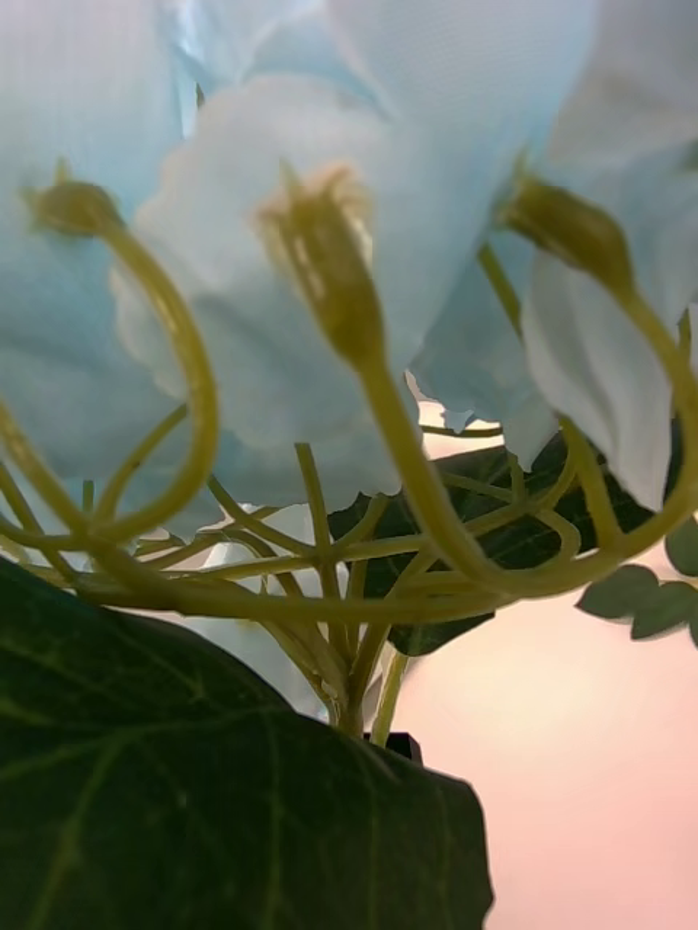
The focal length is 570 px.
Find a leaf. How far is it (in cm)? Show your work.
Location: (624, 592)
Opposite edges: (589, 613), (655, 575)
Apparent span = sqrt((655 - 589)**2 + (613 - 575)**2) = 76 px
Actual span ~ 6.2 cm
Depth = focal length * actual span / apparent span = 570 * 6.2 / 76 = 46.5 cm
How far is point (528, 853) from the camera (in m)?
0.392
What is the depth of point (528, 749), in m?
0.444
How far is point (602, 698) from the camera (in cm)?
43.0
